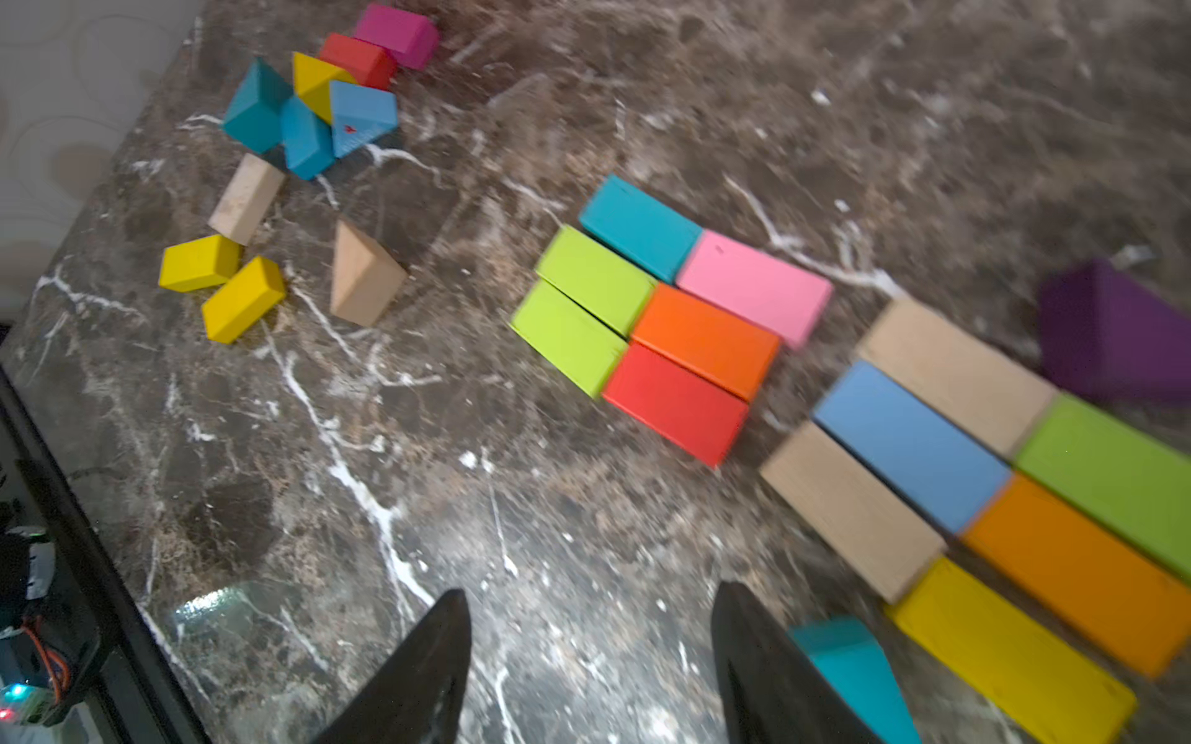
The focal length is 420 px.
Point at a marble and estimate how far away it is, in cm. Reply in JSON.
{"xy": [312, 473], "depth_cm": 26.0}
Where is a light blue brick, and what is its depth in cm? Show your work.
Location: (626, 218)
Edges: (591, 199), (686, 256)
Apparent size = sqrt((686 - 591)^2 + (256 - 199)^2) = 111 px
True size: about 5.9 cm
Distance = focal length * true size / apparent size = 420 * 5.9 / 111 = 22.3 cm
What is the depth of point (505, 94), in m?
0.270
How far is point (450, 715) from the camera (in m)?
0.082
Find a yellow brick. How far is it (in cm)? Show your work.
Location: (254, 290)
Edges: (207, 331), (278, 269)
Apparent size = sqrt((278 - 207)^2 + (331 - 269)^2) = 94 px
True size: about 6.5 cm
Distance = focal length * true size / apparent size = 420 * 6.5 / 94 = 29.0 cm
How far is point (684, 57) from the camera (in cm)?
23.6
